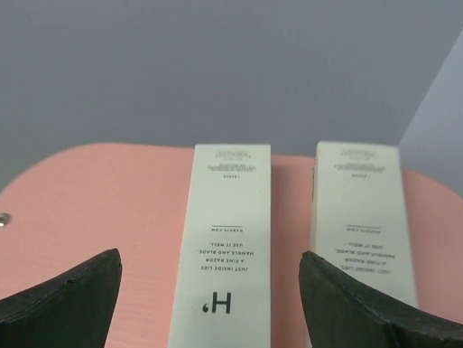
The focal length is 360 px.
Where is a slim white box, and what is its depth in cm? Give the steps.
Pixel: (360, 232)
Endpoints: (311, 231), (406, 220)
Size in the image = √((406 − 311)² + (231 − 220)²) = 96 px
Physical size ≈ 6.0 cm
Distance = focal length × physical size / size in the image = 360 × 6.0 / 96 = 22.5 cm
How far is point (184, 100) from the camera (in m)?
0.45
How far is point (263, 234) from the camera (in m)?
0.23
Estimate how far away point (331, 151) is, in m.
0.26
